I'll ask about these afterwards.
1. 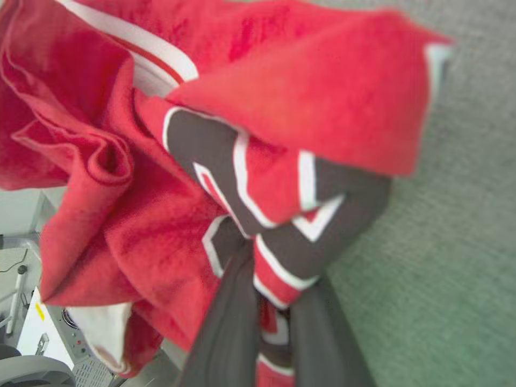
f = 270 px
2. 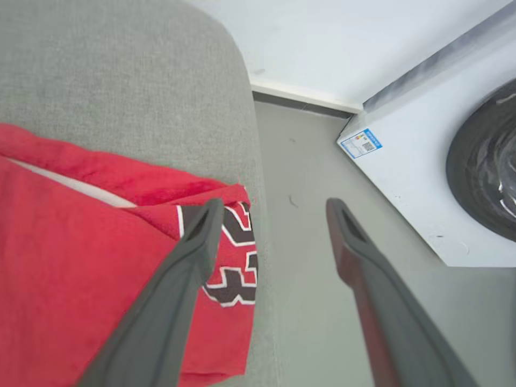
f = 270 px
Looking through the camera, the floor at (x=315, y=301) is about 59.7 centimeters away.
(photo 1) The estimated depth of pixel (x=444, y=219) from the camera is 8.0 centimeters.
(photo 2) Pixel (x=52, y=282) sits 16.0 centimeters from the camera.
